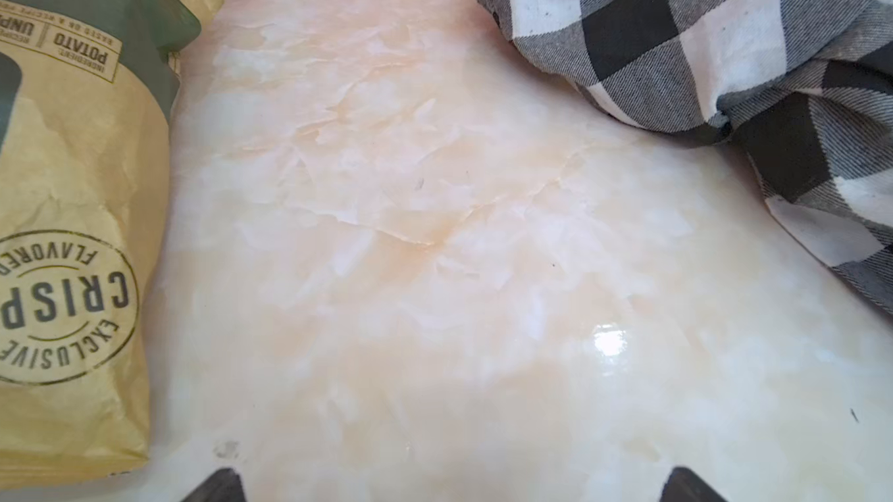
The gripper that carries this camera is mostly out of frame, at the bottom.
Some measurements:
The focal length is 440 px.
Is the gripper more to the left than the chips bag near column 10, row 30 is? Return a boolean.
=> False
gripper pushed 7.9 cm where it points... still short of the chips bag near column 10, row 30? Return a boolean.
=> True
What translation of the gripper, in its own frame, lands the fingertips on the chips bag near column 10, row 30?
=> Left: 15.4 cm; up: 8.0 cm; forward: 10.3 cm
